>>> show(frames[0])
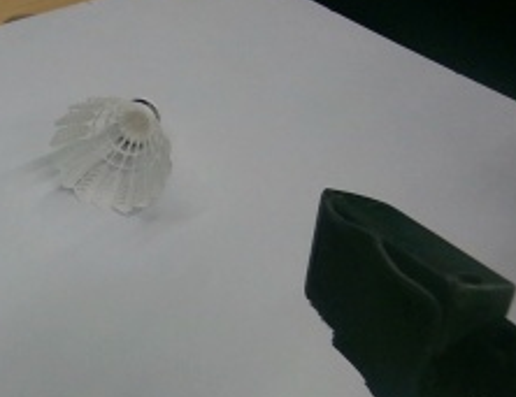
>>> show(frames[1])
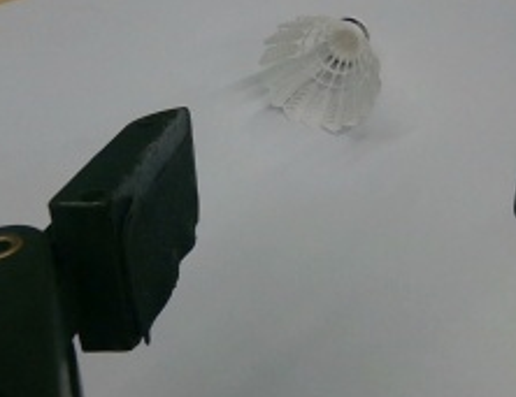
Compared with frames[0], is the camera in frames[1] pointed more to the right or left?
left
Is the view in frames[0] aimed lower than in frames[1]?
no
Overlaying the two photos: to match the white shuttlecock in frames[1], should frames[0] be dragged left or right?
right
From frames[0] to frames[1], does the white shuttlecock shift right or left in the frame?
right
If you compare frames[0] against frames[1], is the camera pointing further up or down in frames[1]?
down
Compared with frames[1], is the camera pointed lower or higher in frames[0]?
higher
